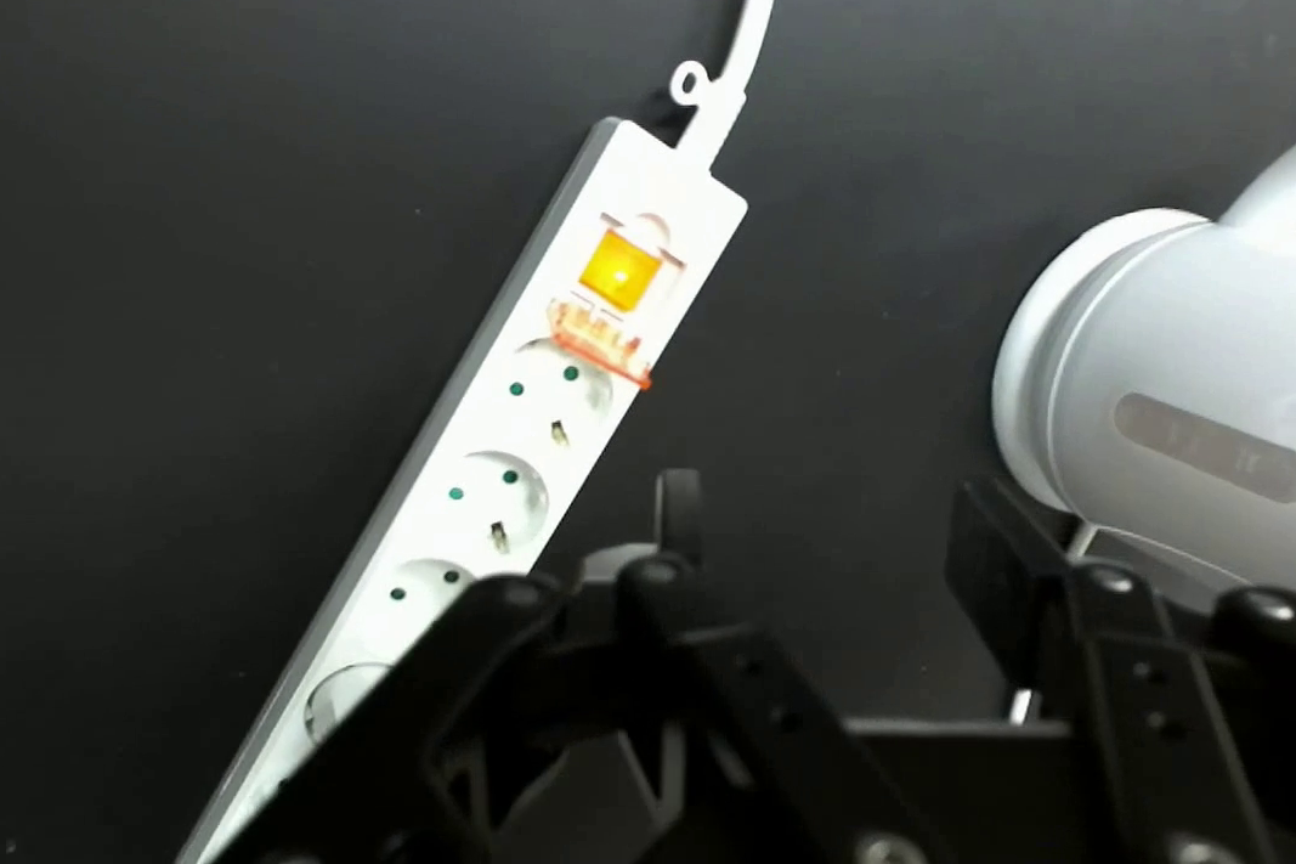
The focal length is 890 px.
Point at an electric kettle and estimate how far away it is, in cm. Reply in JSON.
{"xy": [1263, 390], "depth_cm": 26.8}
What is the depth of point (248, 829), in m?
0.080
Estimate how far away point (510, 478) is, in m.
0.297
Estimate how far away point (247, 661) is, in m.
0.325
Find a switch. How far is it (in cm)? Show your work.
Pixel: (621, 270)
Edge pixels: (591, 256), (648, 289)
Apparent size = sqrt((648 - 591)^2 + (289 - 256)^2) = 66 px
Actual size ≈ 2.0 cm
Depth = focal length * actual size / apparent size = 890 * 2.0 / 66 = 27.0 cm
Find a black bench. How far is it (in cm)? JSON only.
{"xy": [134, 354], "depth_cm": 28.1}
